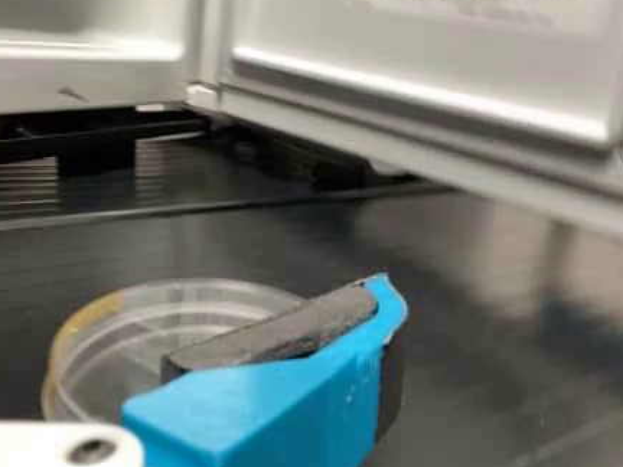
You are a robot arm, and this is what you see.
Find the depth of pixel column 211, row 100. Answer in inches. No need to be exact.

20 in

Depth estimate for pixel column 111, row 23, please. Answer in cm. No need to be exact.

52 cm

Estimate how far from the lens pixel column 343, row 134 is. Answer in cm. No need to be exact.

41 cm

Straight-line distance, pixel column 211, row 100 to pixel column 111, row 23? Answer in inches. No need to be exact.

4 in

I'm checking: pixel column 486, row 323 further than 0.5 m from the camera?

no

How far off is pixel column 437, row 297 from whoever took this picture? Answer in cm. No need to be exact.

30 cm

